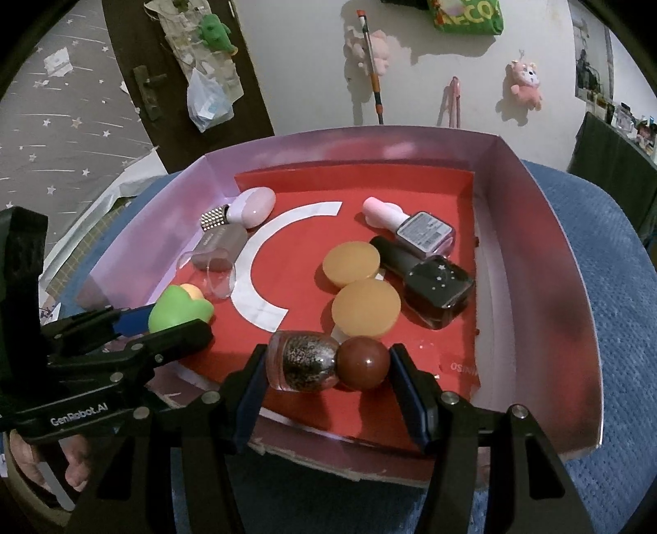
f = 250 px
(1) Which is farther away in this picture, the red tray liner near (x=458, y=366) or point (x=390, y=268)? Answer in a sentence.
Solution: Ranking the red tray liner near (x=458, y=366) and point (x=390, y=268) by depth, the farther comes out as point (x=390, y=268).
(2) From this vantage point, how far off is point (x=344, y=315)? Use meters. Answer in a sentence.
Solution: The camera sees point (x=344, y=315) at a depth of 0.135 meters.
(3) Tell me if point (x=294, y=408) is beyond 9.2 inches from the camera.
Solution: no
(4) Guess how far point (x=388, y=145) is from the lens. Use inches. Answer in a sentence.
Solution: In camera coordinates, point (x=388, y=145) has a depth of 7.6 inches.
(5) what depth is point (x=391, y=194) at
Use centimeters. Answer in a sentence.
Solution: From where the picture was taken, point (x=391, y=194) is about 21.7 centimeters away.
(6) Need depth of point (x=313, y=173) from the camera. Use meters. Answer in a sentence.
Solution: The camera is separated from point (x=313, y=173) by 0.233 meters.
